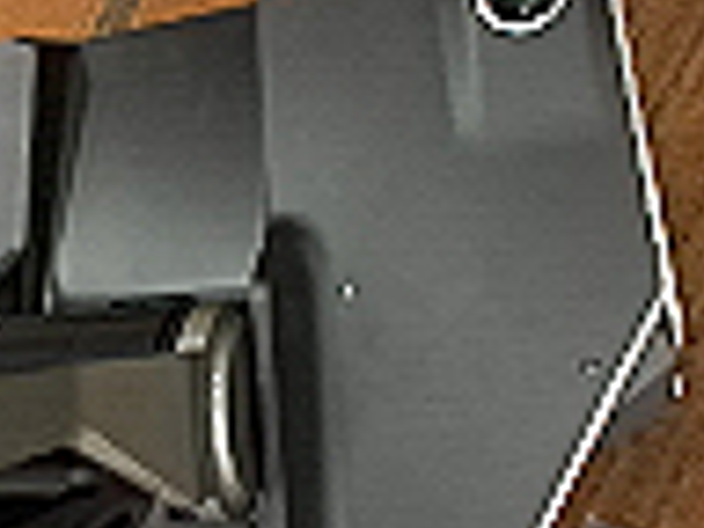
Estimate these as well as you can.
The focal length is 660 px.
Is the distance from the camera to the surface at (282, 106) greater than the distance to the surface at (106, 77)? True or false?

False.

The surface at (590, 407) — depth?

About 15.2 inches.

Compute the depth of the surface at (597, 223) in camera coordinates.

About 15.9 inches.

